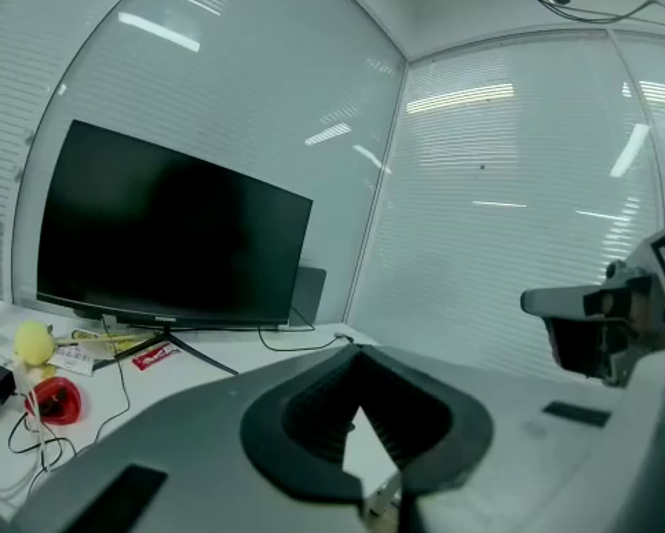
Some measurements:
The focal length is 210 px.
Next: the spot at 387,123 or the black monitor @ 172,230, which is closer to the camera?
The black monitor @ 172,230, it seems.
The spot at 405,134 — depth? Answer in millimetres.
Maybe 915 mm.
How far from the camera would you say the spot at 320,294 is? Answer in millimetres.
Roughly 867 mm.
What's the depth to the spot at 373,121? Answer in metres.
Around 0.885 m.
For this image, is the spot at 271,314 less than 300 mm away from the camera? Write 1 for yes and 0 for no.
0
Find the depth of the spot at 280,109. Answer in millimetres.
About 607 mm.
